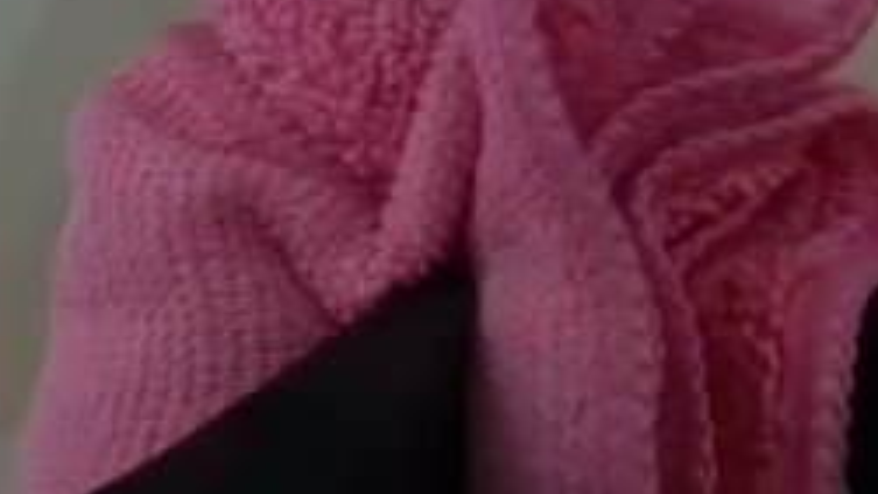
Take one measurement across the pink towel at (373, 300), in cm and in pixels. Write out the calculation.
Real size: about 7.3 cm
Opposite edges: (59, 266), (852, 354)
Size in the image = sqrt((852 - 59)^2 + (354 - 266)^2) = 798 px
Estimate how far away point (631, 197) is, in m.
0.091
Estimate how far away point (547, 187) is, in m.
0.089
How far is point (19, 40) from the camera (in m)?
0.174
